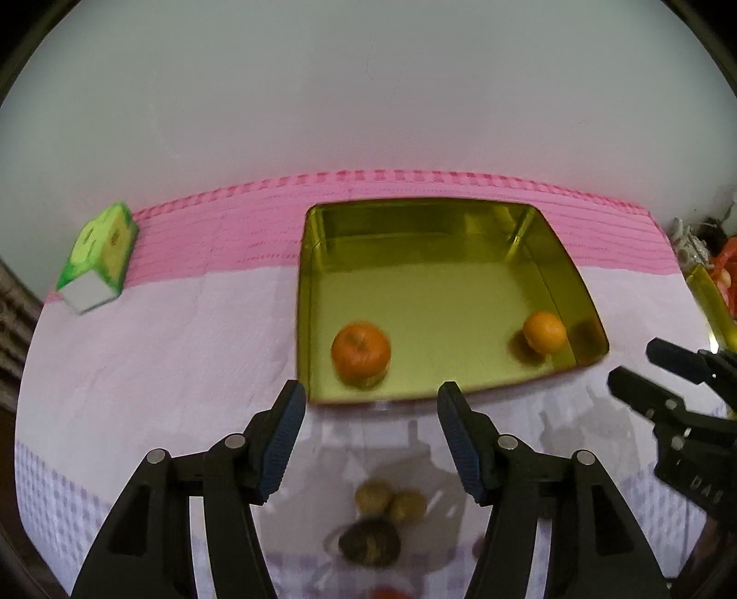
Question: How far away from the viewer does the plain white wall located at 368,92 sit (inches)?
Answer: 10.0 in

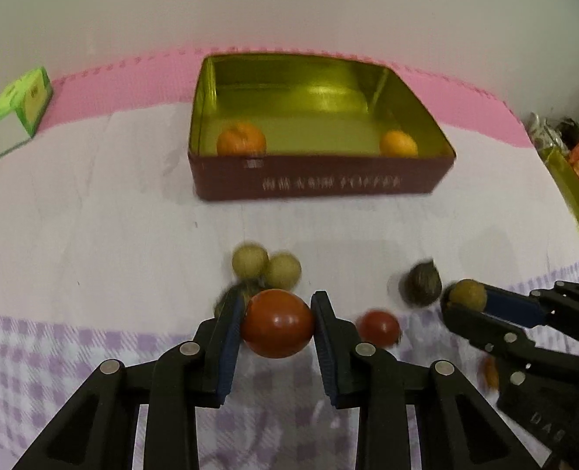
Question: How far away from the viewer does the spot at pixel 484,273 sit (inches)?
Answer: 8.4 in

